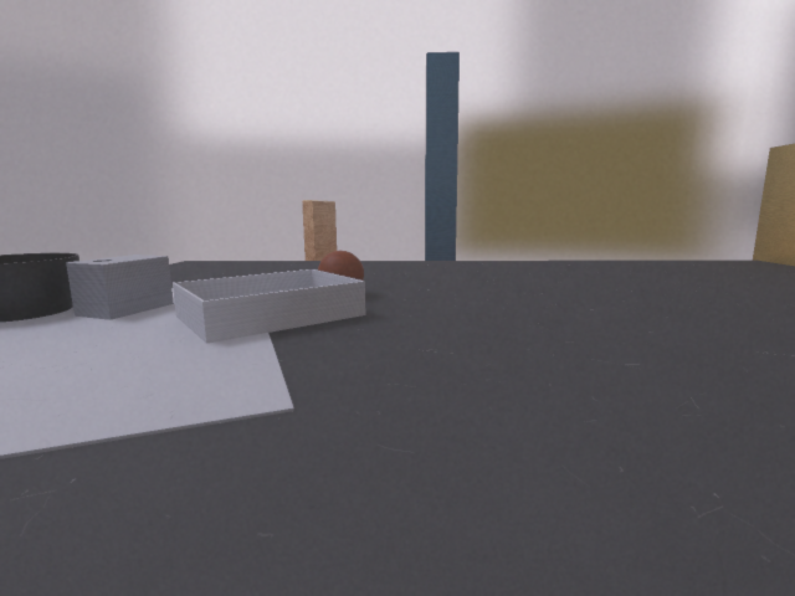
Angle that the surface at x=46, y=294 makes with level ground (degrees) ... 75°
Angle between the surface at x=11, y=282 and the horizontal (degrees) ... 82°
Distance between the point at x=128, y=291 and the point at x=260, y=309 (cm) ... 17.2 cm
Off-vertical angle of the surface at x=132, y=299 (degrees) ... 0°
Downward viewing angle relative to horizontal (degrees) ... 12°
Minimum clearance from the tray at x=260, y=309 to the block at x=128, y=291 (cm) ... 5.1 cm
